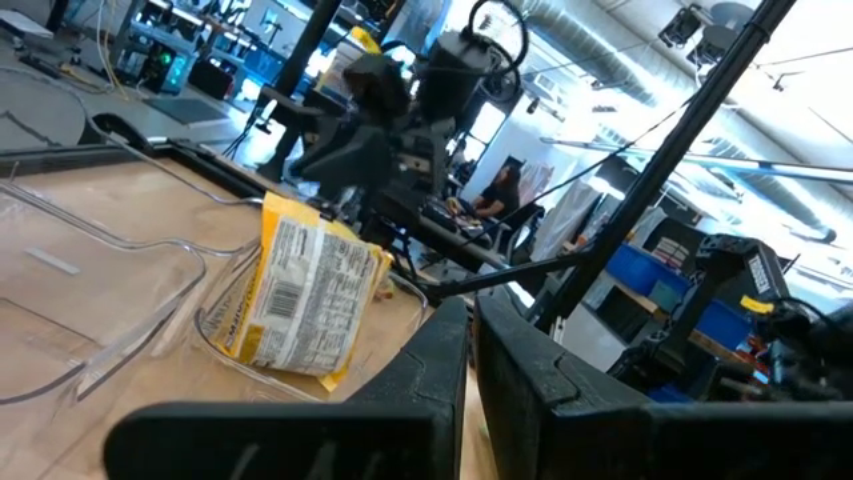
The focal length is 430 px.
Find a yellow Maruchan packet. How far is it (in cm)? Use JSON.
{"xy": [291, 331], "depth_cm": 36.1}
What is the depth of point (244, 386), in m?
0.340
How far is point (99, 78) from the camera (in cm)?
355.4
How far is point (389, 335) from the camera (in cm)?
56.5
